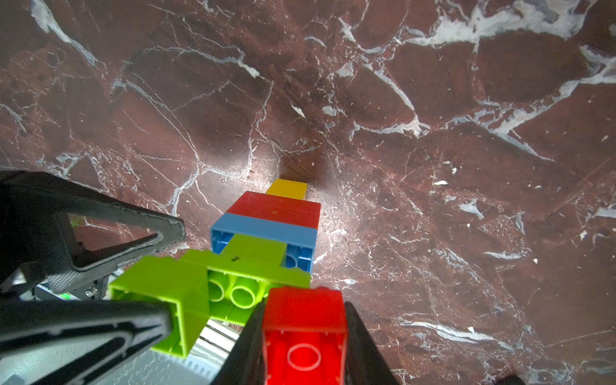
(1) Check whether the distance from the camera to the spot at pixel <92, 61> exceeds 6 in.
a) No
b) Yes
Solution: b) Yes
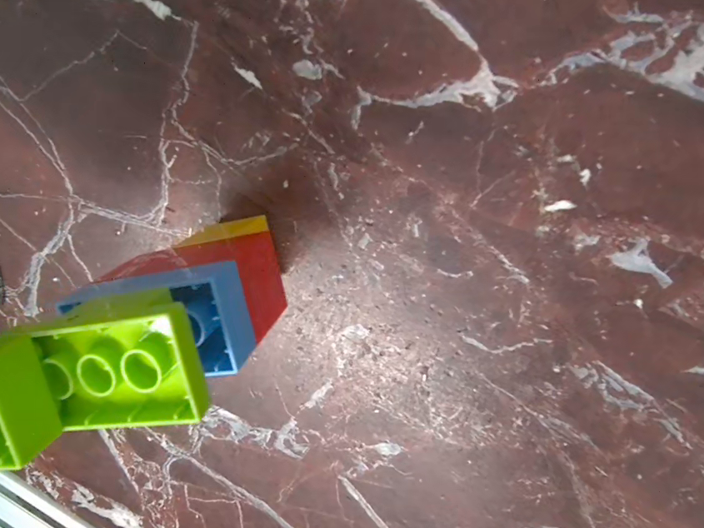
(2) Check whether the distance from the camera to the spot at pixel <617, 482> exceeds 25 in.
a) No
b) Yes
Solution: a) No
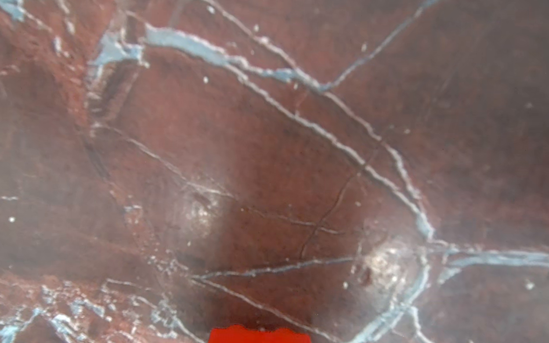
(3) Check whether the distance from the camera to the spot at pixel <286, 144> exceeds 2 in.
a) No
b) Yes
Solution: b) Yes
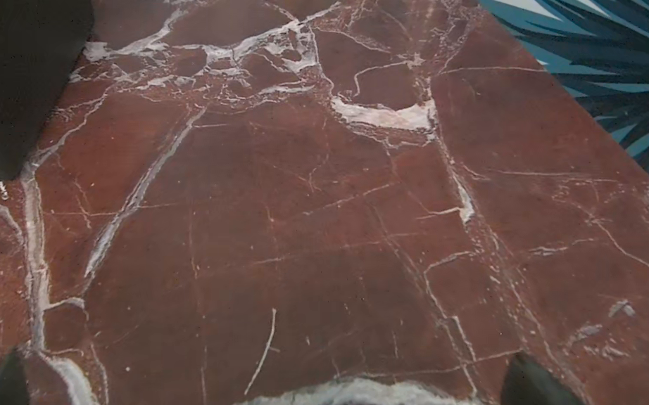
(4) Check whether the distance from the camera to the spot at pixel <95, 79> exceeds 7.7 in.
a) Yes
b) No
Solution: a) Yes
